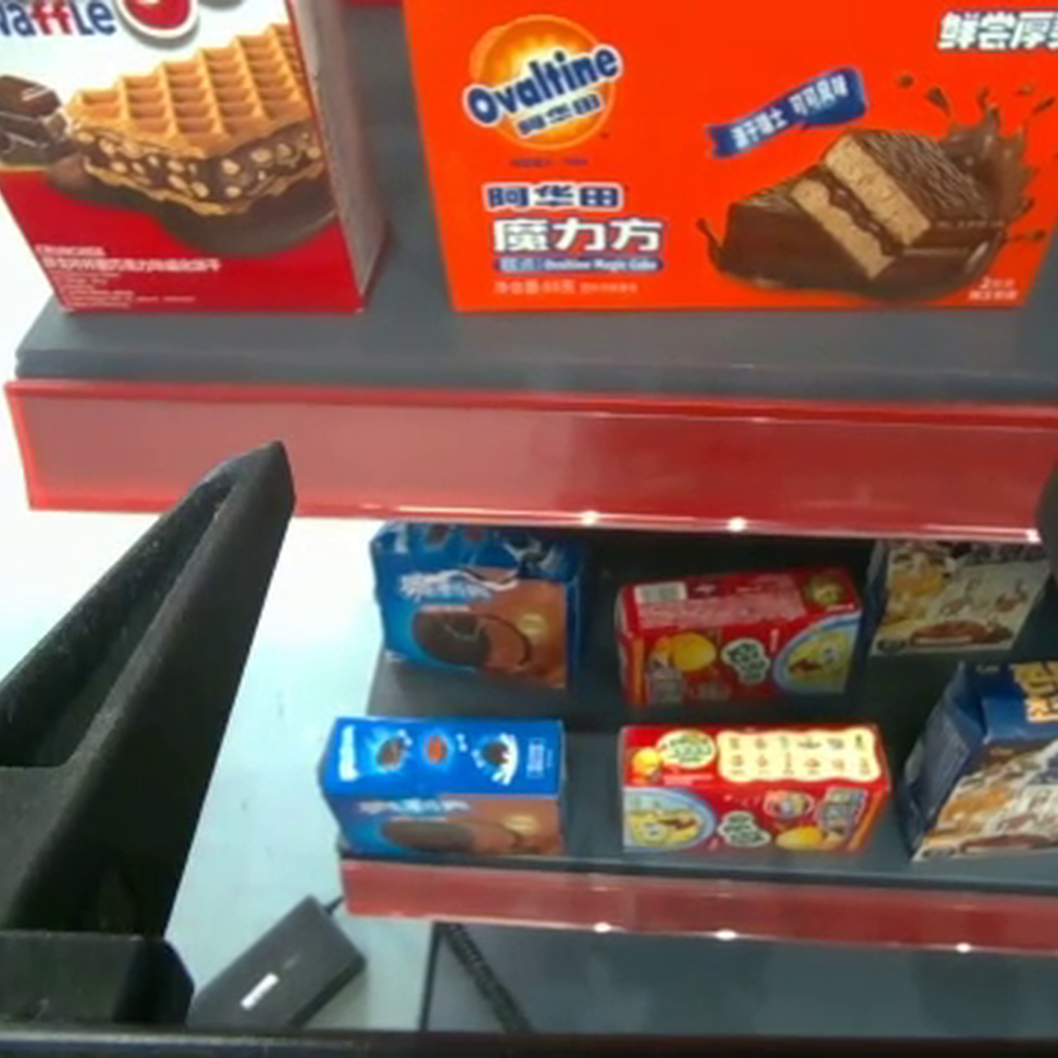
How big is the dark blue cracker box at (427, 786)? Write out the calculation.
Physical size ≈ 13.1 cm
Opposite edges: (321, 786), (562, 786)
Apparent size = 562 − 321 = 241 px
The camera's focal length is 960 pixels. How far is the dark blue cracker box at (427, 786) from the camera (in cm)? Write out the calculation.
Distance from the camera = focal length × physical size ÷ apparent size = 960 × 13.1 ÷ 241 = 52.2 cm
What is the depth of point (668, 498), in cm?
27.5
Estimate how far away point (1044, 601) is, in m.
0.654
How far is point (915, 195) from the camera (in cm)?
24.9
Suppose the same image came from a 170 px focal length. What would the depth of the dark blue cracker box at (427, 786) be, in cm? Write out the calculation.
Distance from the camera = focal length × physical size ÷ apparent size = 170 × 13.1 ÷ 241 = 9.2 cm
